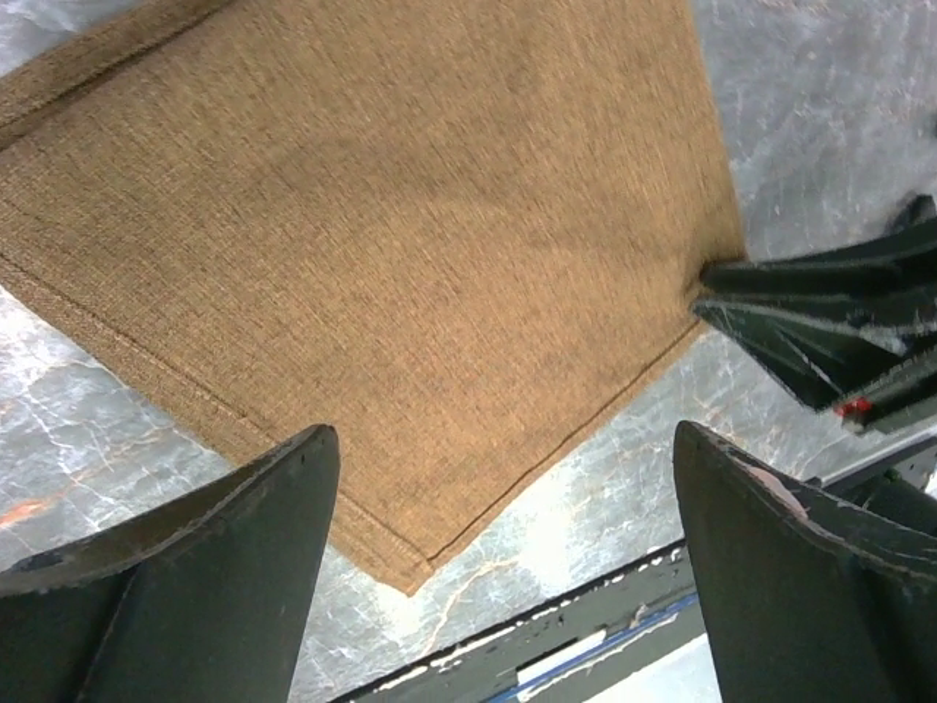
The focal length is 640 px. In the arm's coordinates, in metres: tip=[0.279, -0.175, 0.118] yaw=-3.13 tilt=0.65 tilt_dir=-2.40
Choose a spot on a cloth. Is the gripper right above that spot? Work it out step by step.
Cloth: pixel (360, 213)
Where the gripper would land: (358, 290)
Error right in the image ≈ 0.003 m
Error up in the image ≈ 0.029 m
Image right, in the arm's axes = (cos(yaw), sin(yaw)) = (cos(-3.13), sin(-3.13)) = (-1.000, -0.012)
Image up, in the arm's axes = (-sin(yaw), cos(yaw)) = (0.012, -1.000)
Move = error right * image right + error up * image up = 0.003 * (-1.000, -0.012) + 0.029 * (0.012, -1.000) = (-0.003, -0.029) m
Target = tip + move = (0.279, -0.175) + (-0.003, -0.029) = (0.276, -0.204) m
Distance to move = sqrt((-0.003)^2 + (-0.029)^2) = 0.029 m
Lined up (within 0.02 m)? 0.029 >= 0.02, so no
